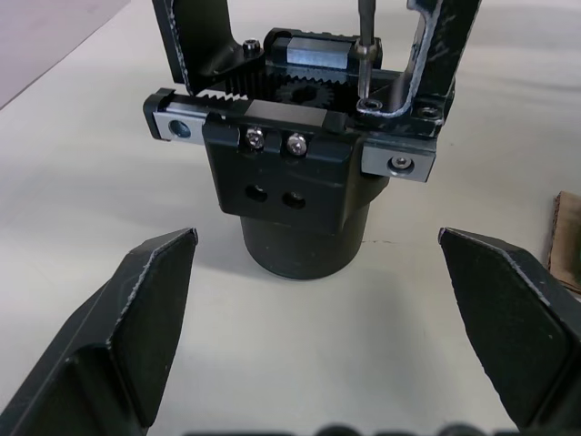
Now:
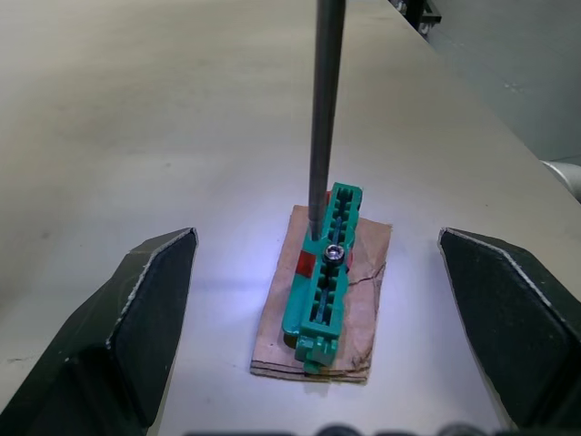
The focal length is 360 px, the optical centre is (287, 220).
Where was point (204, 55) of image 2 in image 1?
hidden
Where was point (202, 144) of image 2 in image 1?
[470, 128]
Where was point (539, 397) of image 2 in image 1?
on the gripper
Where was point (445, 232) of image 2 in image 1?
on the gripper
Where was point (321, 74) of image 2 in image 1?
on the gripper
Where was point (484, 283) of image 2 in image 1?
on the gripper
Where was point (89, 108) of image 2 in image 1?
hidden
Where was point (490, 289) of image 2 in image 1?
on the gripper
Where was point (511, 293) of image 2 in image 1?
on the gripper
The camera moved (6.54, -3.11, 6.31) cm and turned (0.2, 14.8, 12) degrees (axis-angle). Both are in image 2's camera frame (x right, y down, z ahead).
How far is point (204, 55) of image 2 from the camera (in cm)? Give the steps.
Same point in image 1: hidden, so can't triangulate
Estimated depth ~ 18.1 cm
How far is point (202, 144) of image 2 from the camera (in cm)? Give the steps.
Same point in image 1: (470, 128)
Lens distortion: small
Without the rotation = (470, 128) rotated by (-0.2, -14.8, -12) degrees = (345, 113)
Shift in x = 345 - 202 = 143 px
Pixels from centre = 345 - 287 = 58 px
Depth = (focal length * move right - pixels from centre * move ahead) / shift = (360 * 6.54 - 58 * 6.31) / 143 = (2354.4 - 365.98) / 143 = 1988.42 / 143 = 13.9 cm
